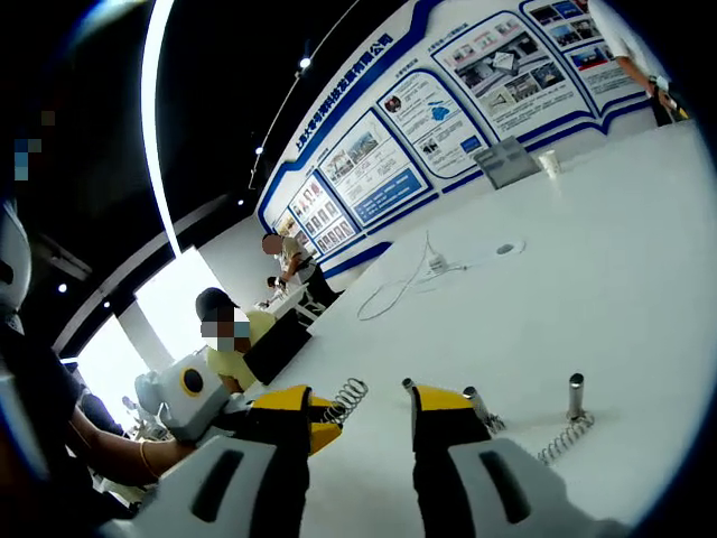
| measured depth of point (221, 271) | 4.04 m |
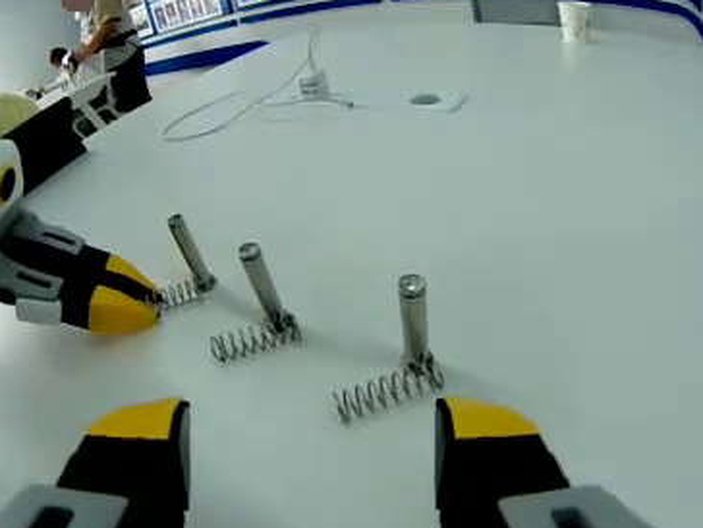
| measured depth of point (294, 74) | 0.71 m |
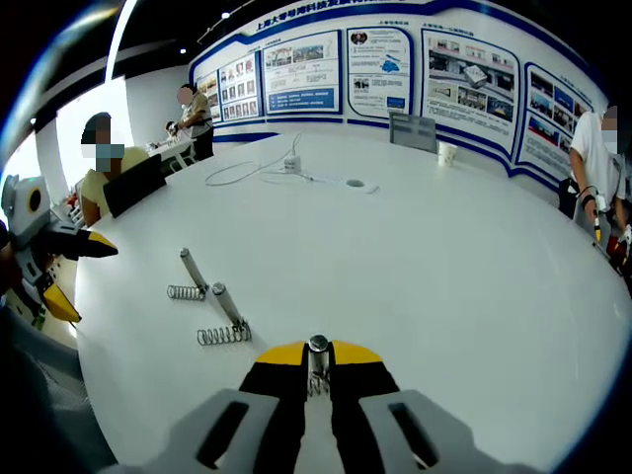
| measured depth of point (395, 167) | 0.55 m |
